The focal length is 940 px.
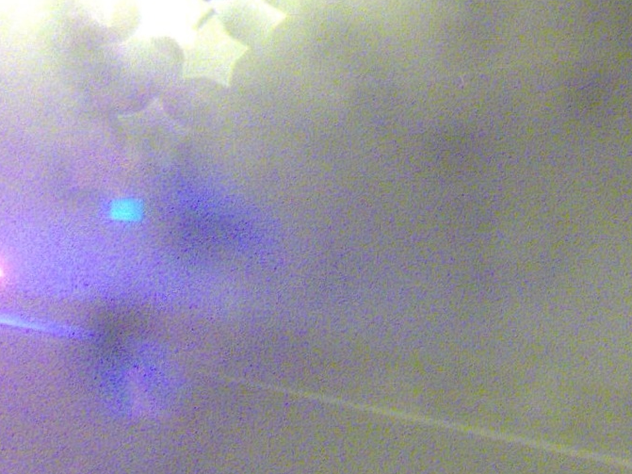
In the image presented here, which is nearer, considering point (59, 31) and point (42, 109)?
point (59, 31)

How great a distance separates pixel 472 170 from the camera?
8.49 m

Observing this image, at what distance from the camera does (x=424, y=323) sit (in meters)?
8.82

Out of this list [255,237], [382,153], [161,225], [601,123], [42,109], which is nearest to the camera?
[601,123]

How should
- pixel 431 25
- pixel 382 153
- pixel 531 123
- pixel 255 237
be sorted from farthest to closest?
1. pixel 255 237
2. pixel 382 153
3. pixel 431 25
4. pixel 531 123

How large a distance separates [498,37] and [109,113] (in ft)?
25.2

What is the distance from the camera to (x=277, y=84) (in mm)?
10969

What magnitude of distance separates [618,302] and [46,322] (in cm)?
490

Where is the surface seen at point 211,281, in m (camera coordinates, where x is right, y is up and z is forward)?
(-1.22, -0.51, 12.16)

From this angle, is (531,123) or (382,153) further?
(382,153)

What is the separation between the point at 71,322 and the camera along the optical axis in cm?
897

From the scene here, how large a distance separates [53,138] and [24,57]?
139cm

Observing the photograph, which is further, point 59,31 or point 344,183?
point 59,31

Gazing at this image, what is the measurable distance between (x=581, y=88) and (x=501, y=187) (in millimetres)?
1218

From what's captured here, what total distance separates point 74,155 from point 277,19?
19.0 ft

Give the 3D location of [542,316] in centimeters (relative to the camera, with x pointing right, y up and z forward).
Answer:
(186, -65, 766)

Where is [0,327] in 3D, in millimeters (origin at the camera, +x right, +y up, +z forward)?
(-2546, -721, 8714)

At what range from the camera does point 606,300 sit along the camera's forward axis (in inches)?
283

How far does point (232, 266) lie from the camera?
11693 millimetres

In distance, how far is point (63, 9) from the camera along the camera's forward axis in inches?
570

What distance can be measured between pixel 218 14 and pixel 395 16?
10.6ft

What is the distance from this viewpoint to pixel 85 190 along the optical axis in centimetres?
1516

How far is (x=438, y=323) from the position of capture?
8.72 meters
